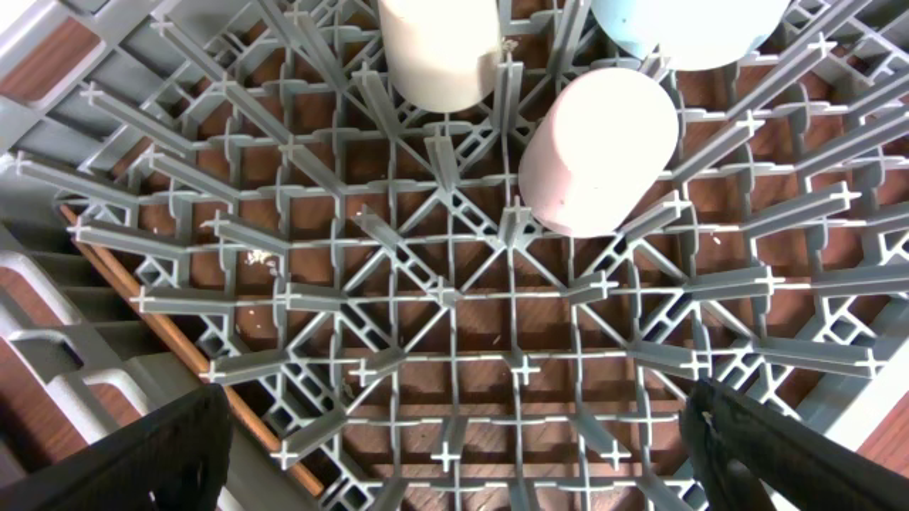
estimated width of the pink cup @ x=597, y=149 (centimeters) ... 5.9
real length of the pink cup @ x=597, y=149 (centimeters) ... 9.4
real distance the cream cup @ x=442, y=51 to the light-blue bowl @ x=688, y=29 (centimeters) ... 13.2
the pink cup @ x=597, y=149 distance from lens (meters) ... 0.203
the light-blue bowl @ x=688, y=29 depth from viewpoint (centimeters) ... 24.5
